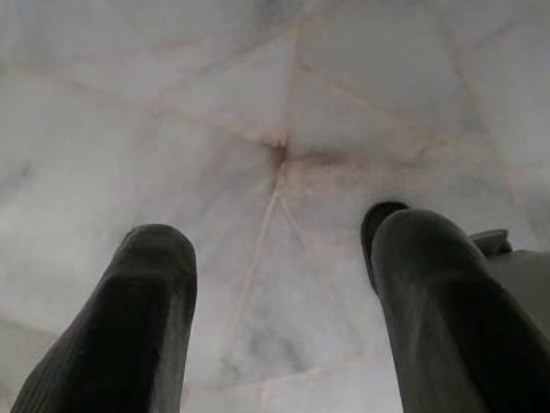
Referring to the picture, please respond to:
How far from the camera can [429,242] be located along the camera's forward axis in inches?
3.55

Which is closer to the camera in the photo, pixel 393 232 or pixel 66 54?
pixel 393 232

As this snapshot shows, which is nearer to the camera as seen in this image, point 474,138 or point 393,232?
point 393,232

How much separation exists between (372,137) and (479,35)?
158mm

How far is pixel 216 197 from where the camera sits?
0.641 metres

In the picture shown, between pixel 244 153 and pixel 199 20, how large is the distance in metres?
0.162

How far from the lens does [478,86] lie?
0.607m

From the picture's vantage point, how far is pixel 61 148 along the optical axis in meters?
0.655

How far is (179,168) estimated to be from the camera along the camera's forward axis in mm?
642

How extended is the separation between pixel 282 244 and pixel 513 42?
1.106 feet

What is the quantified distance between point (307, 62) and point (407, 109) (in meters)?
0.123

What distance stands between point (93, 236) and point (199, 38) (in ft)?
0.897

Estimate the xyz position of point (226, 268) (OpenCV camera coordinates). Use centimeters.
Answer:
(-6.1, 7.6, 64.6)

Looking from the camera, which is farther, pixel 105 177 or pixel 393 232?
pixel 105 177

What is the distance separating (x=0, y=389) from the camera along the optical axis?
0.697 metres

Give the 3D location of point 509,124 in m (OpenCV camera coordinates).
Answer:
(0.256, -0.090, 0.608)

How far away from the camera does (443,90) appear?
609 millimetres

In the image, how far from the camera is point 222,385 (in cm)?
65.8

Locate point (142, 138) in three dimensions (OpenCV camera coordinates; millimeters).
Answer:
(-160, -81, 644)

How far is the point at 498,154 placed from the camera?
0.611m

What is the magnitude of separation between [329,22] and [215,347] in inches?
15.98
